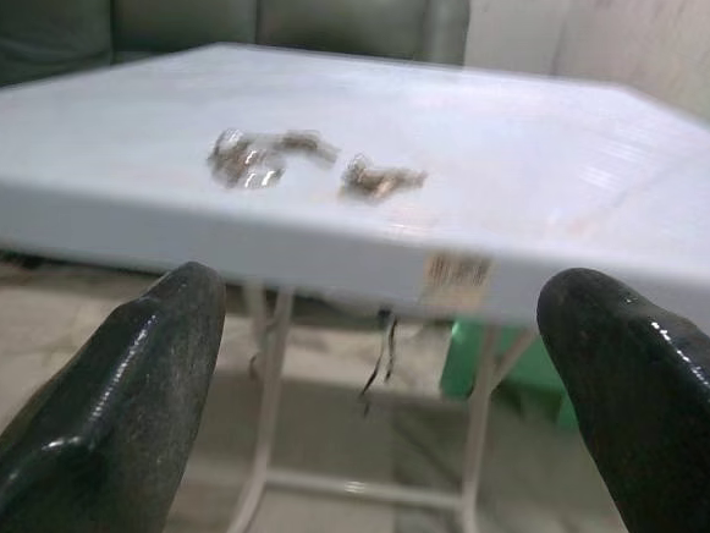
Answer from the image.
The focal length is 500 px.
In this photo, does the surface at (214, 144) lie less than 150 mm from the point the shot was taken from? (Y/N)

N.

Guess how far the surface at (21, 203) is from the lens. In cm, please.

24.6 cm.

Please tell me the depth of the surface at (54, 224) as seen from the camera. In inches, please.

9.8 in.

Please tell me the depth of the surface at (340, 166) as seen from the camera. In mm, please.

308 mm.

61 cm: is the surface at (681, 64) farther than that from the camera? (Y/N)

Y.

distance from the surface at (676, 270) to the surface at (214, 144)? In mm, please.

268 mm.

